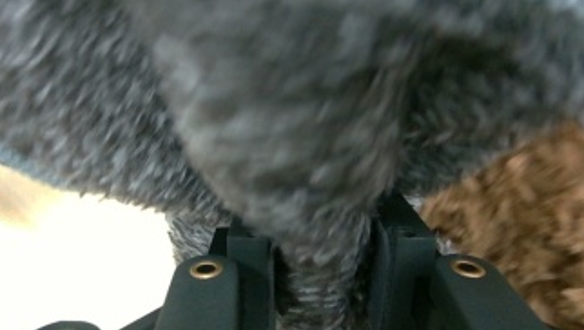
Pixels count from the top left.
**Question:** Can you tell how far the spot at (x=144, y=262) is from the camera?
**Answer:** 16.7 centimeters

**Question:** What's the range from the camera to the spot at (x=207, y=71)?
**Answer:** 7.3 centimeters

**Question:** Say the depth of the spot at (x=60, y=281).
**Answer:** 16.3 centimeters

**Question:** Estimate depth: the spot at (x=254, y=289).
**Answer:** 7.5 centimeters

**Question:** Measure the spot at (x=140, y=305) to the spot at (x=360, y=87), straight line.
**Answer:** 13.6 centimeters

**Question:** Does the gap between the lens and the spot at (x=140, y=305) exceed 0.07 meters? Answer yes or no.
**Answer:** Yes

